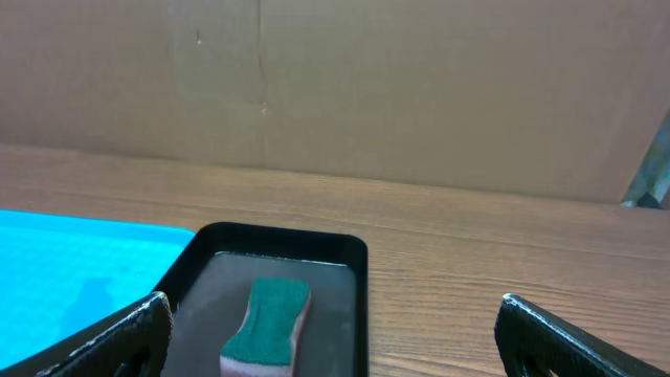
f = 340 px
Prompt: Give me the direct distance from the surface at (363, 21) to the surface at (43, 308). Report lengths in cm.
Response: 52.5

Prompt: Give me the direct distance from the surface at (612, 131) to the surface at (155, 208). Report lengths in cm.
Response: 73.8

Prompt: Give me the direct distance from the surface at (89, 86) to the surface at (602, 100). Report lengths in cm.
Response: 88.0

